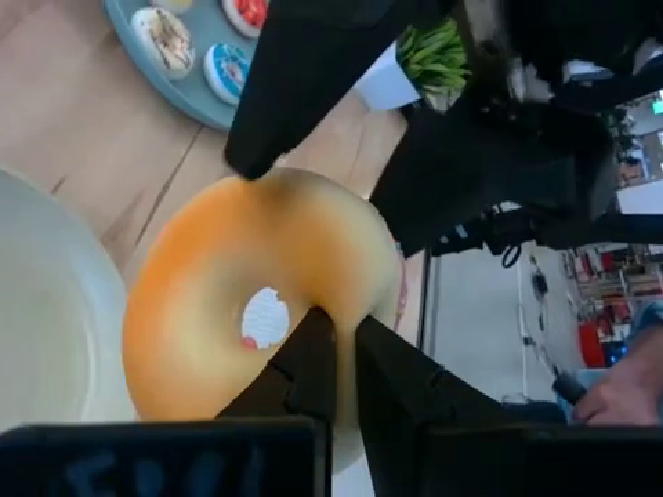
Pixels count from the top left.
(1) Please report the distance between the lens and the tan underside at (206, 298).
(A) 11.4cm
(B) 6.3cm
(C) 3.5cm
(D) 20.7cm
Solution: A
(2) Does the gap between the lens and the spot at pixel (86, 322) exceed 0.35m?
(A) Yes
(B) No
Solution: B
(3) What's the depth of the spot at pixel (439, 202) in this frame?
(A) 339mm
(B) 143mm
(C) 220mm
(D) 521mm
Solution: B
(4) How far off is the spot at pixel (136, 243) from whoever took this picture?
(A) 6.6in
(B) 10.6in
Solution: B
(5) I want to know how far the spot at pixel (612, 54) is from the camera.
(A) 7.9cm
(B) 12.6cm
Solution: B
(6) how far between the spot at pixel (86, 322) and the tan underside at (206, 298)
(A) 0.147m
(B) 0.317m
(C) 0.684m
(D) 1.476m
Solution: A
